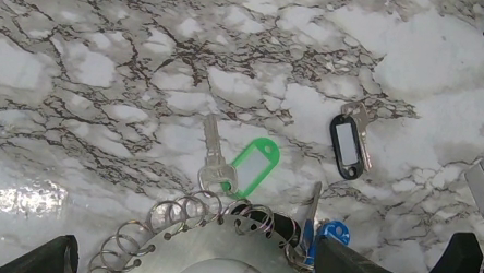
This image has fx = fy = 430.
Q: Which side of the dark oval clip seen at <348, 144> is the midpoint between the green-tagged key seen at <251, 164> and the dark oval clip seen at <348, 144>, left or right?
A: left
Q: In the camera image, is it false that the dark oval clip seen at <348, 144> isn't on the green-tagged key seen at <251, 164>'s right?
A: yes
